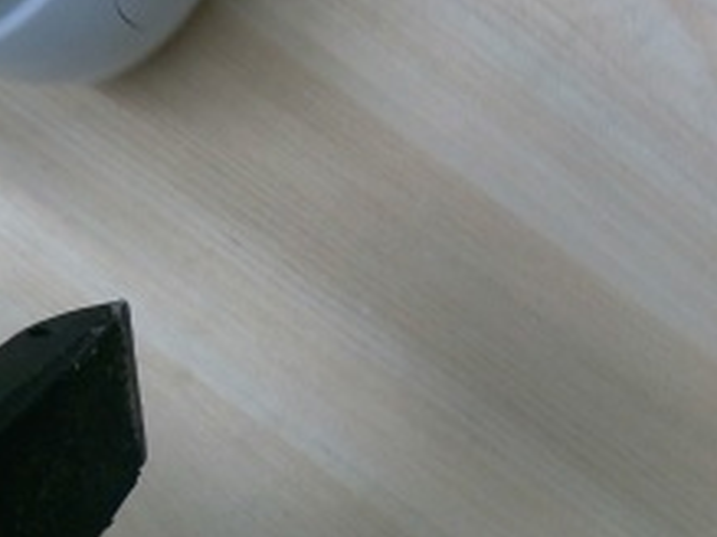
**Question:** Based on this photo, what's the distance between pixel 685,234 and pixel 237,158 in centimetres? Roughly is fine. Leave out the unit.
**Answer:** 12

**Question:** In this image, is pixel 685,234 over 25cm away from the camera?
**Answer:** No

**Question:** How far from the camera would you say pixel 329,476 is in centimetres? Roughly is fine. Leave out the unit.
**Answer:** 18

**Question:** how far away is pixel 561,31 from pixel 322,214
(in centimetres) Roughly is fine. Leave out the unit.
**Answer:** 8

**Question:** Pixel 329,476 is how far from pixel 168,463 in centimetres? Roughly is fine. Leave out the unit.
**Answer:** 4

